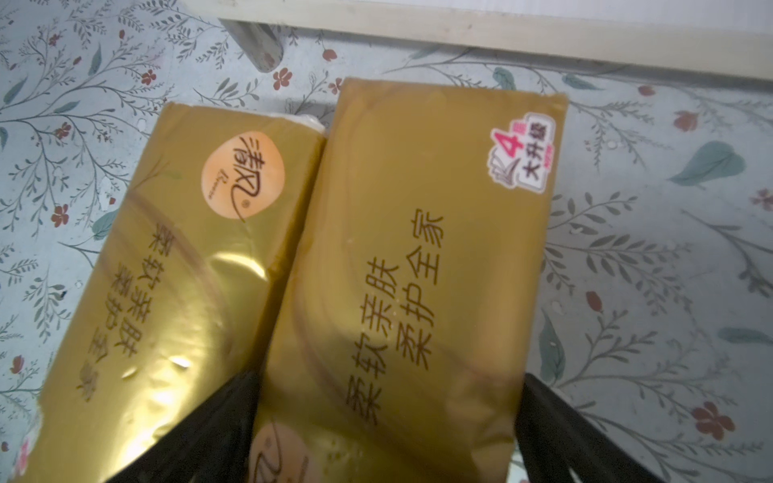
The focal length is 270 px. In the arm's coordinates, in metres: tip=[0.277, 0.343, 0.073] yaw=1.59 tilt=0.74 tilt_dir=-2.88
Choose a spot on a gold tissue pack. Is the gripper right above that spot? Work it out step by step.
Gold tissue pack: pixel (173, 323)
Spot straight below the gripper: (384, 391)
Offset right in the image ≈ -0.068 m
Offset up in the image ≈ 0.021 m
Image right, in the arm's axes = (cos(yaw), sin(yaw)) = (cos(1.59), sin(1.59)) = (-0.019, 1.000)
Image up, in the arm's axes = (-sin(yaw), cos(yaw)) = (-1.000, -0.019)
Move = offset right · image right + offset up · image up = -0.068 · (-0.019, 1.000) + 0.021 · (-1.000, -0.019) = (-0.020, -0.068) m
Target = tip + move = (0.277, 0.343) + (-0.020, -0.068) = (0.257, 0.275) m
Distance to move = √((-0.020)² + (-0.068)²) = 0.071 m
Lined up (within 0.02 m)? 0.071 ≥ 0.02, so no
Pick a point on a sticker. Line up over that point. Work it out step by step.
Sticker: pixel (521, 153)
Spot straight below the gripper: (384, 391)
Offset right in the image ≈ 0.048 m
Offset up in the image ≈ 0.071 m
Image right, in the arm's axes = (cos(yaw), sin(yaw)) = (cos(1.59), sin(1.59)) = (-0.019, 1.000)
Image up, in the arm's axes = (-sin(yaw), cos(yaw)) = (-1.000, -0.019)
Move = offset right · image right + offset up · image up = 0.048 · (-0.019, 1.000) + 0.071 · (-1.000, -0.019) = (-0.072, 0.047) m
Target = tip + move = (0.277, 0.343) + (-0.072, 0.047) = (0.205, 0.390) m
Distance to move = √((-0.072)² + 0.047²) = 0.086 m
Lined up already (within 0.02 m)? 0.086 ≥ 0.02, so no
